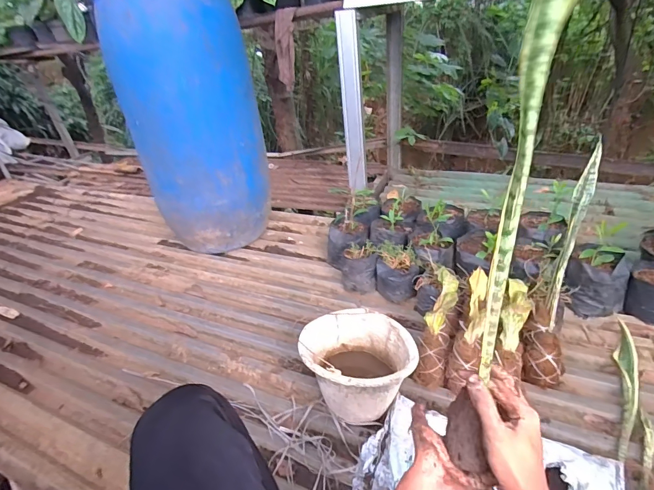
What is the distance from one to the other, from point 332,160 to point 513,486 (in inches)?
75.70

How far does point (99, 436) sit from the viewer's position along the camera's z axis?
899mm

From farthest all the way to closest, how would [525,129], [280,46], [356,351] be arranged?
[280,46] > [356,351] > [525,129]

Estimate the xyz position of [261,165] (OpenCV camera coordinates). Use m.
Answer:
(-0.235, -0.289, 1.377)

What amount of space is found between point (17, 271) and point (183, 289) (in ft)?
2.460

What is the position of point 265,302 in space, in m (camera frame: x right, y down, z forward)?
(-0.198, 0.185, 1.232)

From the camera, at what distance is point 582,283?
990mm

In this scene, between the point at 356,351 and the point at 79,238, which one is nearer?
the point at 356,351

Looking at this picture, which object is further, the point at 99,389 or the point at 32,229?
the point at 32,229

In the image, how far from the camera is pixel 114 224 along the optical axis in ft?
6.016

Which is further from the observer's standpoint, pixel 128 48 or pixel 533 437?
pixel 128 48

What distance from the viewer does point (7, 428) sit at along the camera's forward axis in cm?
93.0

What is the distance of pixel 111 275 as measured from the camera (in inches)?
56.15

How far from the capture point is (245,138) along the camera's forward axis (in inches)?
51.61

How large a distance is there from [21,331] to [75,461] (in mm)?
578

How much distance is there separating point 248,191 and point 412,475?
112.4cm

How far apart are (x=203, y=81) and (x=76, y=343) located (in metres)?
0.882

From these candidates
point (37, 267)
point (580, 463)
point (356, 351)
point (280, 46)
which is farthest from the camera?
point (37, 267)

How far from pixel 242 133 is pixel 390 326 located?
0.832 m

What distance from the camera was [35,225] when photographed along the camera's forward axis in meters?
1.851

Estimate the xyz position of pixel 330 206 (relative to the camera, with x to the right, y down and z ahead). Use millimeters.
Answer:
(16, -174, 1703)

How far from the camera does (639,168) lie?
5.459 ft

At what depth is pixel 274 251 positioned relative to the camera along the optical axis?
1.475 meters
